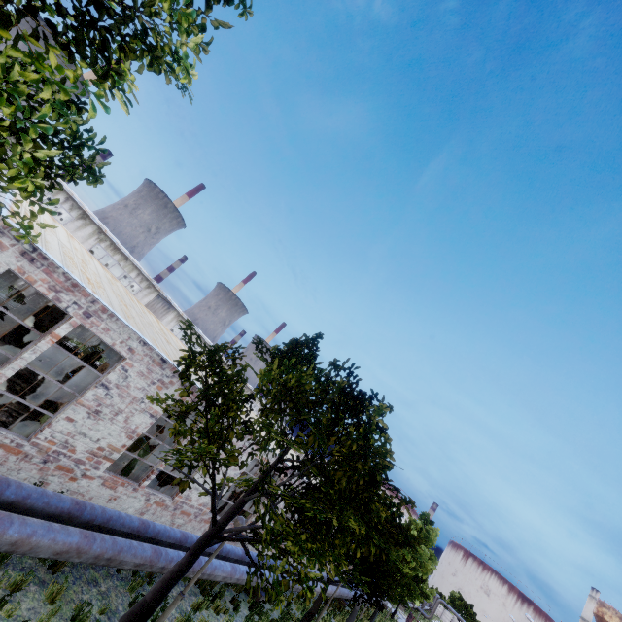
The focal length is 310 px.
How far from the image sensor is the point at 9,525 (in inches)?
230

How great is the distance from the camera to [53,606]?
6746mm

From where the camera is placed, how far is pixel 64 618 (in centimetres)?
672

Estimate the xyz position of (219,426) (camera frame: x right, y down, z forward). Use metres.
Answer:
(-2.59, 3.25, 8.78)

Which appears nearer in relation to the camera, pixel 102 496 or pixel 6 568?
pixel 6 568

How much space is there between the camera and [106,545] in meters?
7.43

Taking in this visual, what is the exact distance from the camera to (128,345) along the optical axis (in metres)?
9.45

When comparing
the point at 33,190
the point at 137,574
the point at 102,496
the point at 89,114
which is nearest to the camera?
the point at 89,114

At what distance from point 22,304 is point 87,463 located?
12382 millimetres

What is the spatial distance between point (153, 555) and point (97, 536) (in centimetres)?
196

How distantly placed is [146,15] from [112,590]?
39.9 feet

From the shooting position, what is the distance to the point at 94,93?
3777mm

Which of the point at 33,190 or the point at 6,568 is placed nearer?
the point at 33,190

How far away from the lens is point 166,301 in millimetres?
35375

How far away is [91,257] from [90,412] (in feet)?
21.5

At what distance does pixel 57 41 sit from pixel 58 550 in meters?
8.97

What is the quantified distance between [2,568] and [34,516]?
926mm

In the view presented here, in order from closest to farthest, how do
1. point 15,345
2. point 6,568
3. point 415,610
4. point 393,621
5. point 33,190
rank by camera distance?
point 33,190
point 6,568
point 15,345
point 393,621
point 415,610

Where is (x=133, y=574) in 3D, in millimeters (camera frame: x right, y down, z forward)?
(-5289, 7868, 9273)

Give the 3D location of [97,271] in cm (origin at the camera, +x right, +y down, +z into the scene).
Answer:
(-772, -142, 1125)

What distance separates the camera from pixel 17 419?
11.0 meters

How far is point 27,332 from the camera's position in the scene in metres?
17.3

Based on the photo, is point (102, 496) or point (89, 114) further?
point (102, 496)
